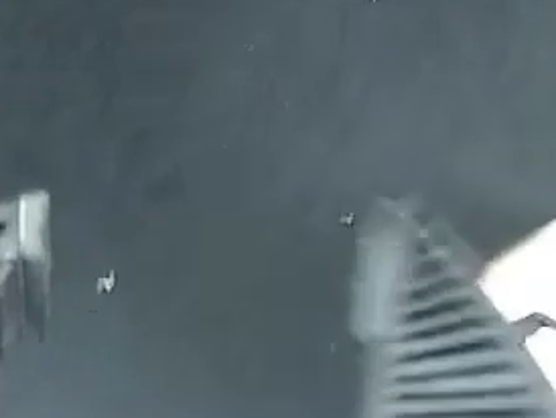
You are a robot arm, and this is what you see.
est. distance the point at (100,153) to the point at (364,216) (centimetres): 8.4
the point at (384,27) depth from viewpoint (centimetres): 29.0
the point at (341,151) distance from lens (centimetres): 29.1
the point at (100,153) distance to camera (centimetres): 27.8
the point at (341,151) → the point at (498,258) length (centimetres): 5.9
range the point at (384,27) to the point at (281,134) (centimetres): 4.6
